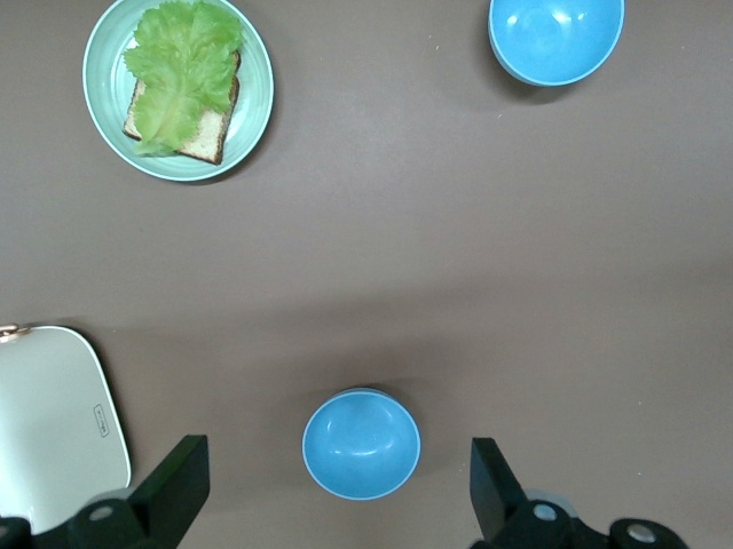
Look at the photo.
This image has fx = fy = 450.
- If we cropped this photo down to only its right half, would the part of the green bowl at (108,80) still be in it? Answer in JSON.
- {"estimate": "no"}
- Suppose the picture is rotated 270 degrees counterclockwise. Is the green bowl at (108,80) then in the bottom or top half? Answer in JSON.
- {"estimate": "top"}
